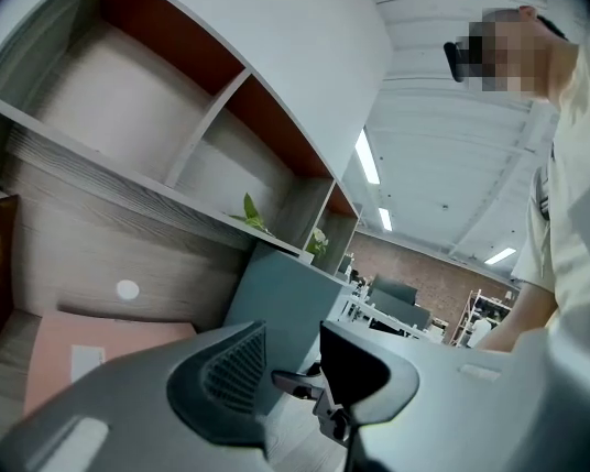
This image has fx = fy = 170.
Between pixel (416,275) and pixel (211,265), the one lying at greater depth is pixel (416,275).
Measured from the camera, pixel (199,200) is 31 cm away.
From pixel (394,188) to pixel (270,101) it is 337 cm.
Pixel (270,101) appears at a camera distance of 24 cm.
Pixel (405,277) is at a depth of 411 cm.
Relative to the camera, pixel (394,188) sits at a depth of 289 cm.
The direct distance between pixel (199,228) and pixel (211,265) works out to 11 cm.
